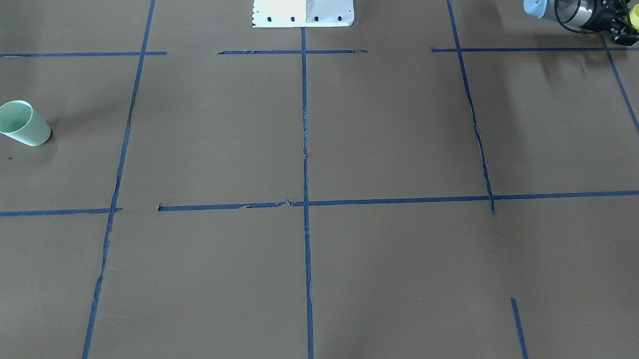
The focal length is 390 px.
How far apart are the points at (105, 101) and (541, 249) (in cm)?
101.5
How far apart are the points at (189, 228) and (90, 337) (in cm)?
25.0
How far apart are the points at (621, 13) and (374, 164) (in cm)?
73.3
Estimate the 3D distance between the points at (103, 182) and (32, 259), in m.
0.188
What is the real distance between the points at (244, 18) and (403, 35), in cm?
41.9
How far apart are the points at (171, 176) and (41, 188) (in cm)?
26.2
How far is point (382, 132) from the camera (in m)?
0.915
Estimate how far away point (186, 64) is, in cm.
96.6
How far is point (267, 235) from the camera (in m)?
0.807
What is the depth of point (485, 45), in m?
1.027
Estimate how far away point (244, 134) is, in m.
0.893
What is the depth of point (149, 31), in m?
1.004
